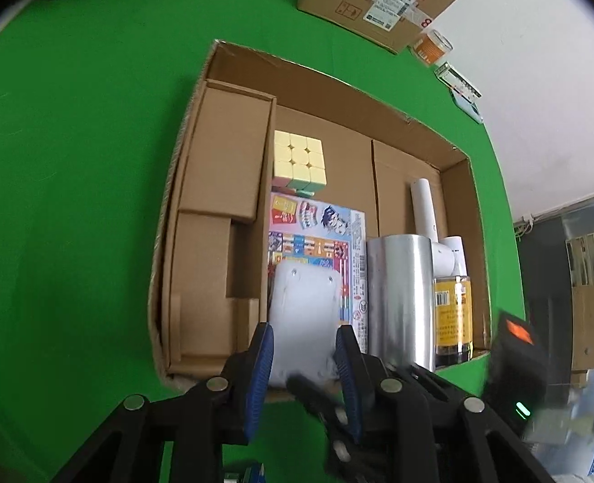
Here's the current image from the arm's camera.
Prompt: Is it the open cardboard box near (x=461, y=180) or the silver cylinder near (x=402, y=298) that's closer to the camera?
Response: The silver cylinder

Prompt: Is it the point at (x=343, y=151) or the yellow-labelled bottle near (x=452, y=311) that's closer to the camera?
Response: The yellow-labelled bottle near (x=452, y=311)

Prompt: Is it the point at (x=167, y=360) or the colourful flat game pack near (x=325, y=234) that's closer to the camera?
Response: The point at (x=167, y=360)

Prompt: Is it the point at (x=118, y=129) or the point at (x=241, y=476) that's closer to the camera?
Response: The point at (x=241, y=476)

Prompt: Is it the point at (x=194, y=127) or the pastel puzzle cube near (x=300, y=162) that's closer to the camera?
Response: The point at (x=194, y=127)

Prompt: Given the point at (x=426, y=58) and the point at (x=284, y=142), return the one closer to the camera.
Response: The point at (x=284, y=142)

